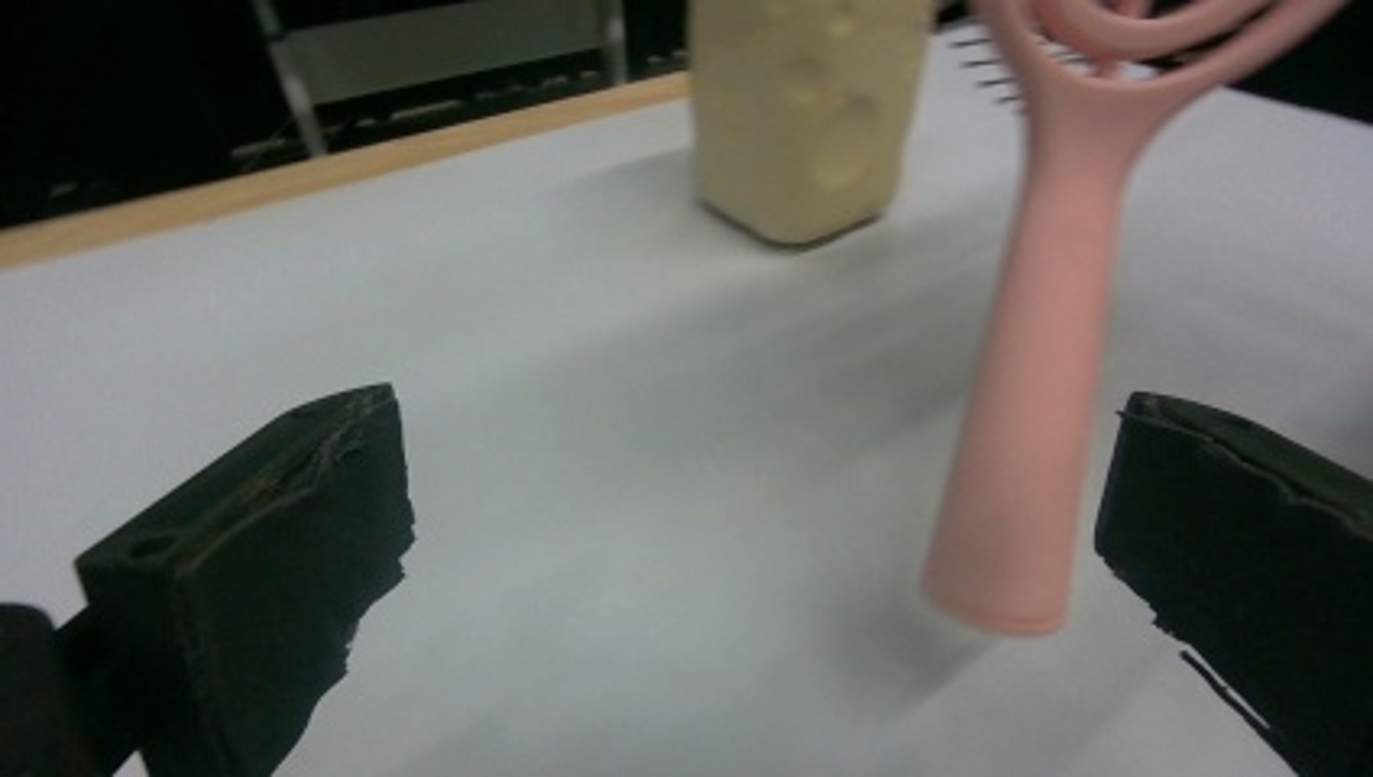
- For this image, determine the depth of the brush handle at (998, 564). Report lengths in metres. Roughly is fine.
- 0.15 m.
- Along whichever side is longest, how long is the brush handle at (998, 564)? Report lengths in metres. Roughly is fine.
- 0.11 m.
- How far is the cream-coloured block from where the picture was taken? Report lengths in metres. Roughly is fine.
- 0.27 m.
